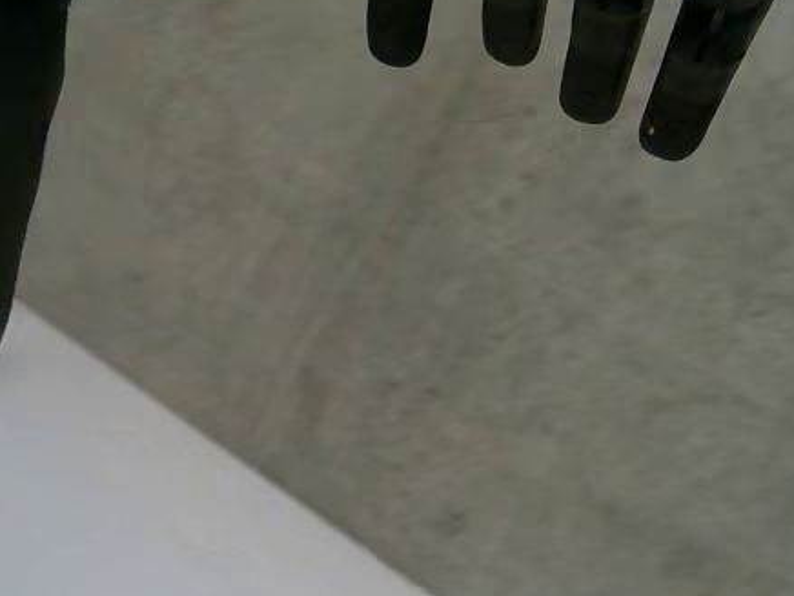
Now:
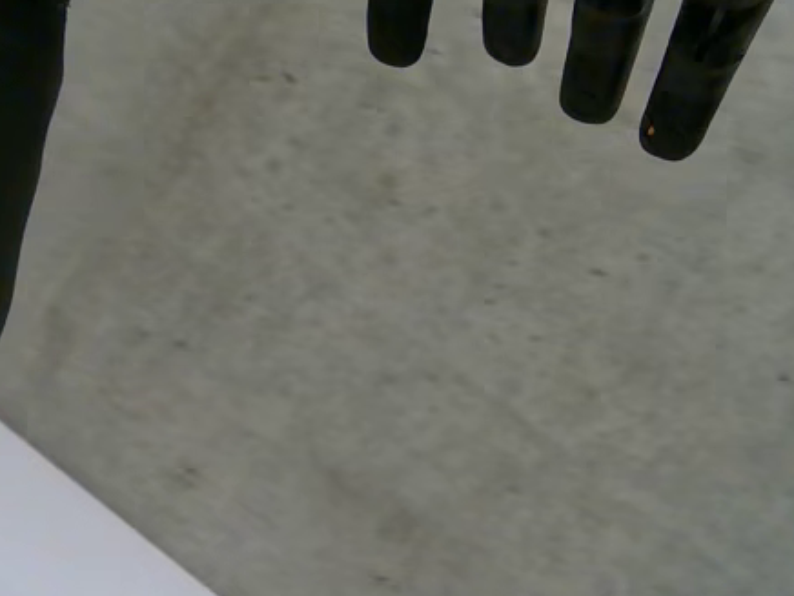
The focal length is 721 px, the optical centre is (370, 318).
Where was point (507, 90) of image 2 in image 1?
[752, 88]
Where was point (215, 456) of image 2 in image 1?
[480, 500]
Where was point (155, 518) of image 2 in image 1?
[425, 567]
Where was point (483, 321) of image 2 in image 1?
[757, 335]
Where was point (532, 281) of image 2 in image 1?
out of view
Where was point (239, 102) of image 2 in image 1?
[466, 146]
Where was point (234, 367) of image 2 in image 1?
[490, 408]
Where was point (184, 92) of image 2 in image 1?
[410, 144]
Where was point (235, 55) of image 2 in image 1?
[457, 101]
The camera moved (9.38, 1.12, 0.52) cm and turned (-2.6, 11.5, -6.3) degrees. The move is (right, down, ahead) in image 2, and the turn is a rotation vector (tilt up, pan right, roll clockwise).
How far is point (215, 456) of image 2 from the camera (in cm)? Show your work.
Same point in image 1: (480, 500)
Lens distortion: small
Corrected for the turn = (480, 500) rotated by (2.6, -11.5, 6.3) degrees = (316, 467)
Parallax in x = 316 − 215 = 101 px
Pixels from centre = 316 − 370 = -54 px
Depth = (focal length × move right − pixels from centre × move ahead) ÷ parallax = (721 × 9.38 − (-54) × 0.52) ÷ 101 = (6762.98 − (-28.08)) ÷ 101 = 6791.06 ÷ 101 = 67.2 cm
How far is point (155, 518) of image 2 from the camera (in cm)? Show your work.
Same point in image 1: (425, 567)
Lens distortion: small
Corrected for the turn = (425, 567) rotated by (2.6, -11.5, 6.3) degrees = (254, 529)
Parallax in x = 254 − 155 = 99 px
Pixels from centre = 254 − 370 = -116 px
Depth = (focal length × move right − pixels from centre × move ahead) ÷ parallax = (721 × 9.38 − (-116) × 0.52) ÷ 99 = (6762.98 − (-60.32)) ÷ 99 = 6823.3 ÷ 99 = 68.9 cm
